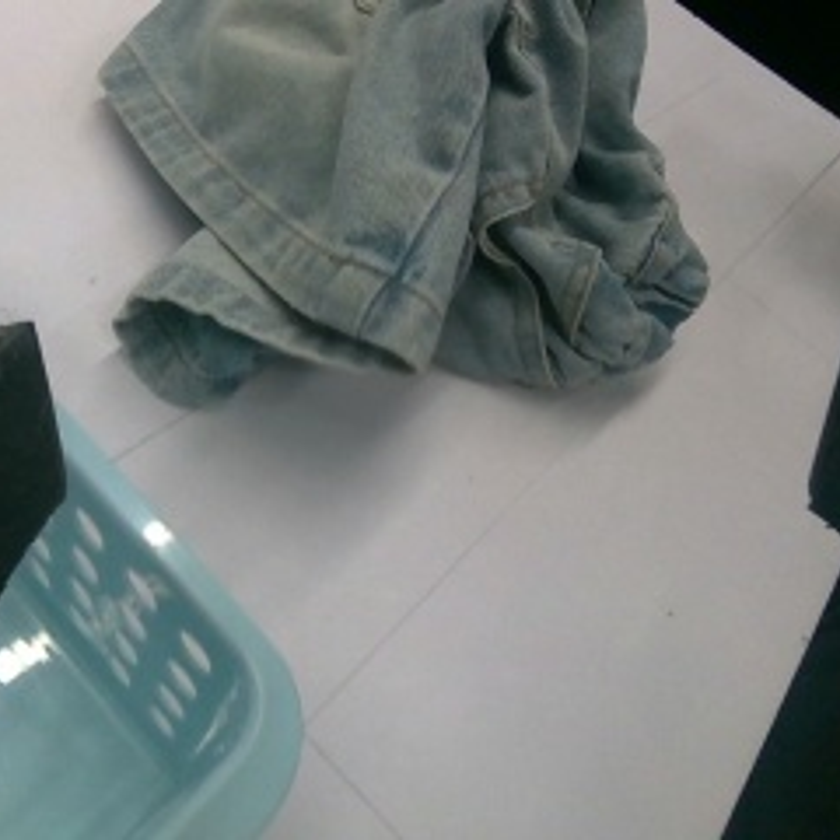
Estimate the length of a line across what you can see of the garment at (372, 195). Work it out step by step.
Actual size ~ 16.1 cm
Edge pixels: (188, 204), (664, 183)
Apparent size = sqrt((664 - 188)**2 + (204 - 183)**2) = 476 px
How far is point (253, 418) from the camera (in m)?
0.245
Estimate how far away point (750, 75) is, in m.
0.517
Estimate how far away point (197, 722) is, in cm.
15.0
